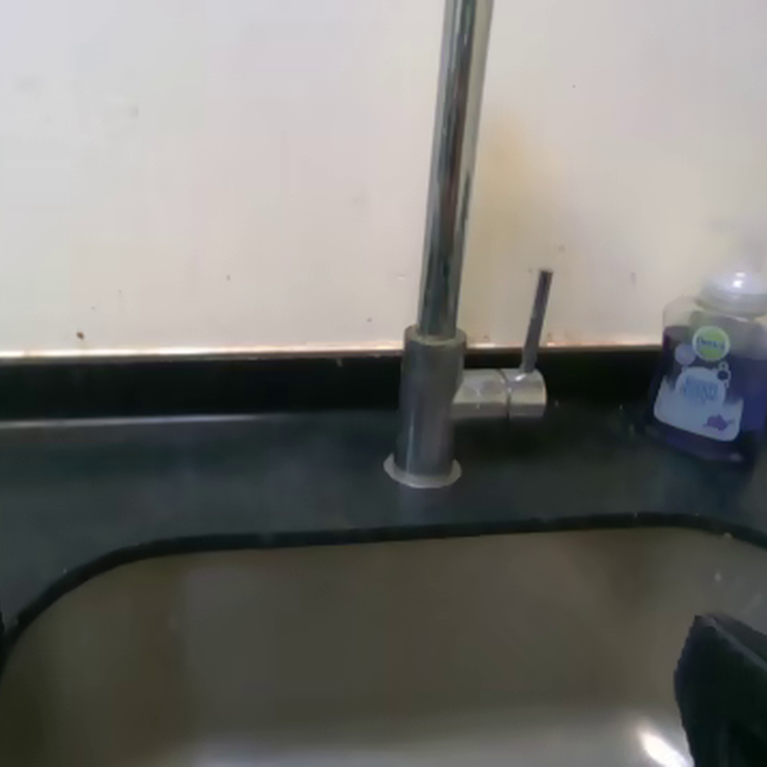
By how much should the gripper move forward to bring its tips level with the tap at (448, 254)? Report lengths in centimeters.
29.9
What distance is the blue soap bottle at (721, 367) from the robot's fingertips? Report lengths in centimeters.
43.5
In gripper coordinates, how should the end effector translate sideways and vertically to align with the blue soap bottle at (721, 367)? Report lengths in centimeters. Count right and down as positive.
(24.1, 12.5)
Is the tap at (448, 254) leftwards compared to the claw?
nope
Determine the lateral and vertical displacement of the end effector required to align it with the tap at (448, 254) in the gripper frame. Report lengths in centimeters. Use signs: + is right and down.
(5.3, 3.8)
